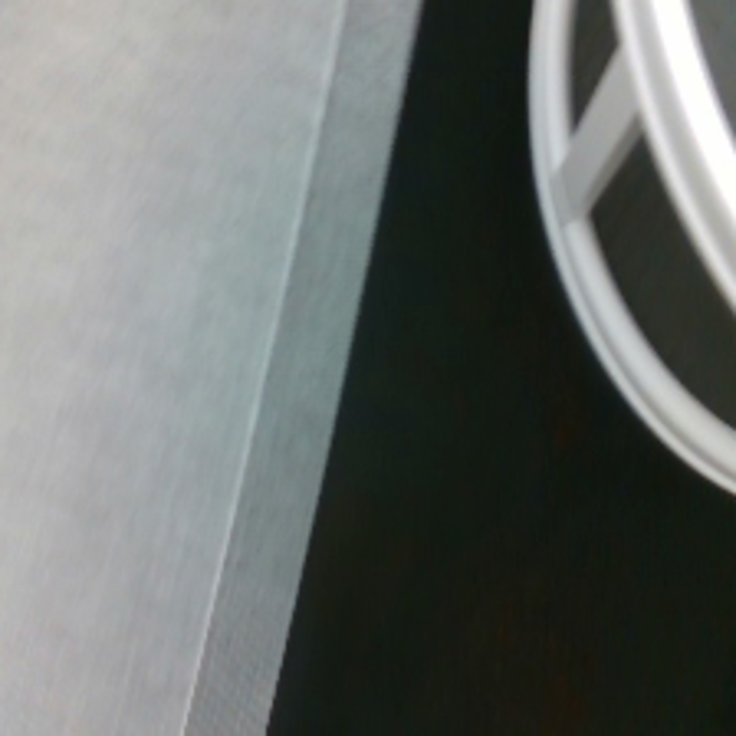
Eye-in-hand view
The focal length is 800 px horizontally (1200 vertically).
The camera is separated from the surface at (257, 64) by 47 cm.
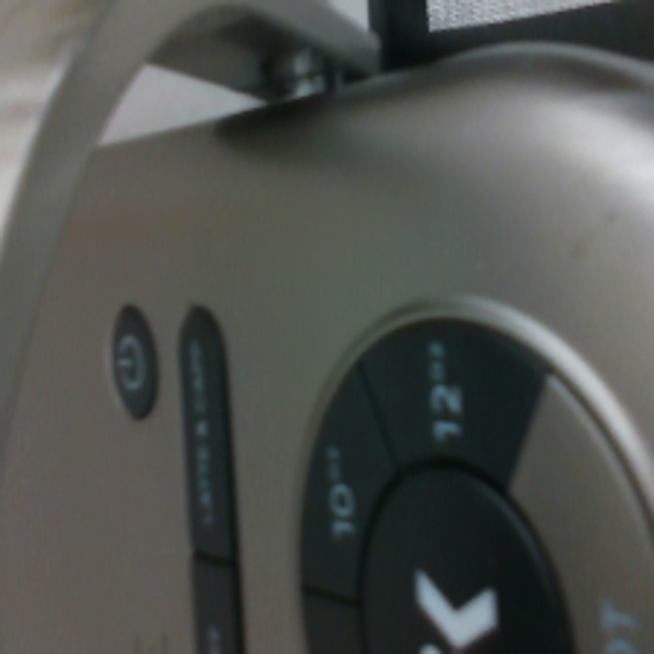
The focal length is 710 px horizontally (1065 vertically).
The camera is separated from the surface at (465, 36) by 43 cm.
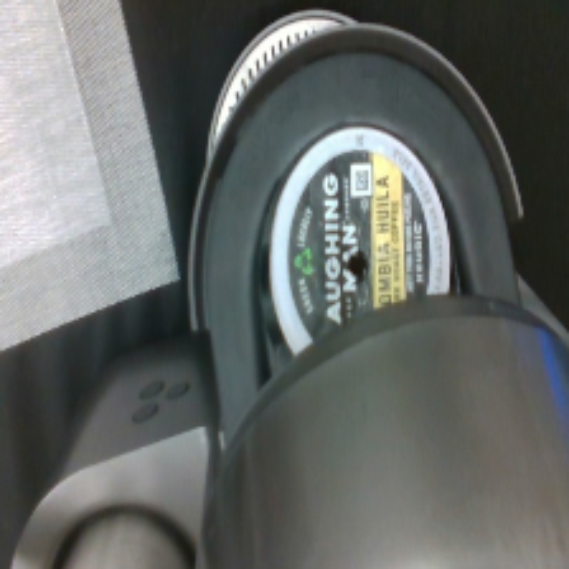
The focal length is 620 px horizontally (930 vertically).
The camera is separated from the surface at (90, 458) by 36 cm.
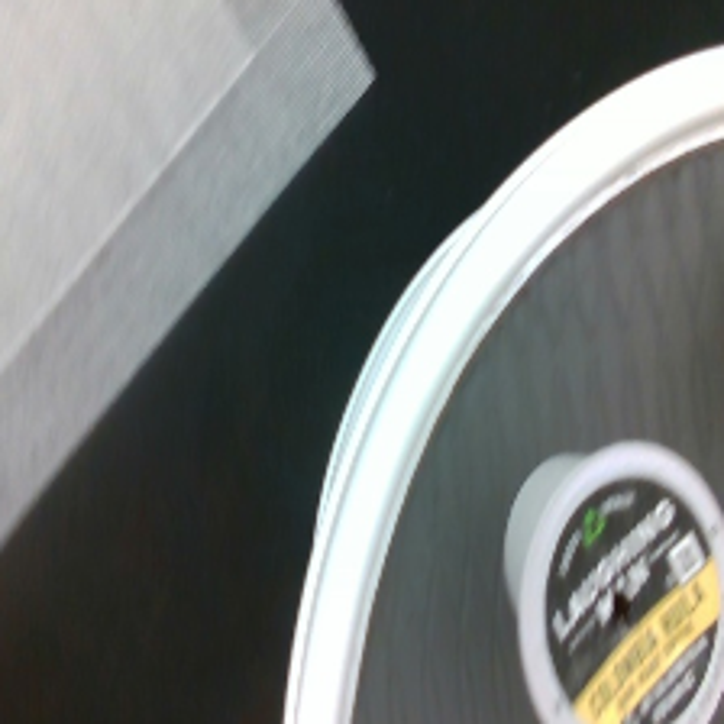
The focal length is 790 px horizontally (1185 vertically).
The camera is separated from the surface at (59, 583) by 39 cm.
